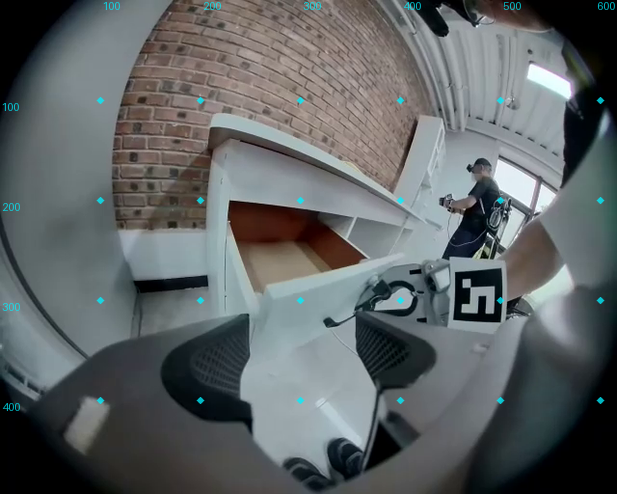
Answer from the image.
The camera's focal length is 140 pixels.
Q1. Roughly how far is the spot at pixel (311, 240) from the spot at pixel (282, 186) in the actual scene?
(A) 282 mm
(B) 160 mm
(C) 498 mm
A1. A

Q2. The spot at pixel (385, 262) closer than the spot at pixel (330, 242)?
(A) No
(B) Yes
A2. B

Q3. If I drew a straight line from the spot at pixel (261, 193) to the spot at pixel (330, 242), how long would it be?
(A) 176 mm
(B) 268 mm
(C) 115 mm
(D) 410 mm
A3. B

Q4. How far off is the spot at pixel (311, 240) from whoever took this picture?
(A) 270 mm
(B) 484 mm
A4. B

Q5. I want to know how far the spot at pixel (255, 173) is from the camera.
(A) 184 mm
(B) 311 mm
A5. A

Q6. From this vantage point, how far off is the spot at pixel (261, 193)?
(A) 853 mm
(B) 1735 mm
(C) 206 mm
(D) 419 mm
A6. C

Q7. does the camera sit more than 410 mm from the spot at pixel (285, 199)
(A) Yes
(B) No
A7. B

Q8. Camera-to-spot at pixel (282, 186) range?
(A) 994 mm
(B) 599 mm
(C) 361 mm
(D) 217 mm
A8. D

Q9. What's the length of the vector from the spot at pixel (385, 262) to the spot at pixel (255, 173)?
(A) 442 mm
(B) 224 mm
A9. B

